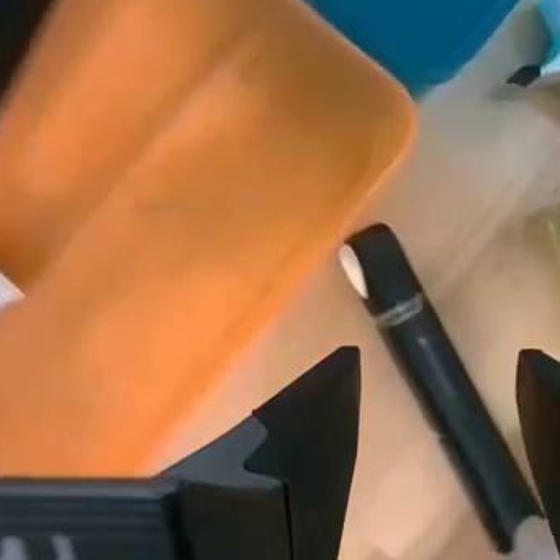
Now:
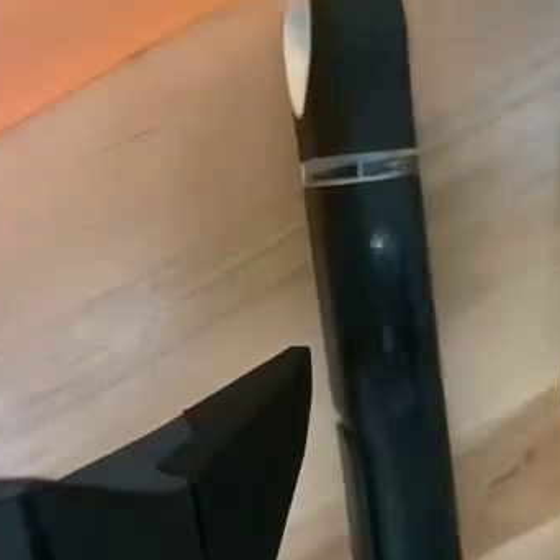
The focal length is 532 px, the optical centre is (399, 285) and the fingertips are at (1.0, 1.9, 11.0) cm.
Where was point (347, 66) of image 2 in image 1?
[379, 272]
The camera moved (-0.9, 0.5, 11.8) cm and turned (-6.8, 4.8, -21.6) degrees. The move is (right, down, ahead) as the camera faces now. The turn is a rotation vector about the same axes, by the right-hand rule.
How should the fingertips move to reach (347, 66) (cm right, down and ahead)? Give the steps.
Same point in image 1: (379, 272)
Lens distortion: small
Without the rotation = (379, 272) rotated by (6.8, -4.8, 21.6) degrees = (353, 195)
Parallax in y = 195 − 66 = 129 px
Pixels from centre = 195 − 285 = -90 px
Depth = (focal length × move down − pixels from centre × move ahead) / parallax = (532 × 0.5 − (-90) × 11.8) / 129 = (266 − (-1062)) / 129 = 1328 / 129 = 10.3 cm
Right of the camera = (x − centre x) × depth / focal length = (347 − 399) × 10.3 / 532 = -1.0 cm
Down from the camera = (y − centre y) × depth / focal length = (66 − 285) × 10.3 / 532 = -4.2 cm
Offset = (right, down, depth) − fingertips = (-1.0, -4.2, 10.3) − (1.0, 1.9, 11.0) = (-2.0, -6.1, -0.7) cm
If I closed now, would that point be between the fingertips? no
